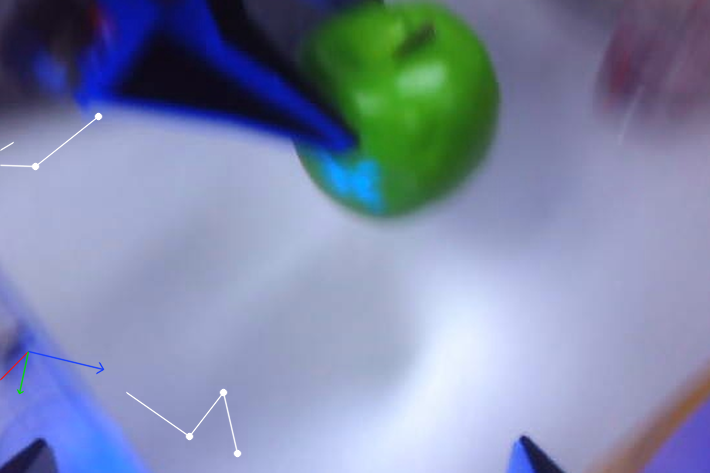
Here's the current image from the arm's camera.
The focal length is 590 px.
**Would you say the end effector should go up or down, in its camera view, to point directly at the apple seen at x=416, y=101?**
Head up to aim at the apple seen at x=416, y=101.

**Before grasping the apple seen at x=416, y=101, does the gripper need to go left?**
No.

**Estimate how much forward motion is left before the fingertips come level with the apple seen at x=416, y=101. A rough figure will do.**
Still 13 centimeters.

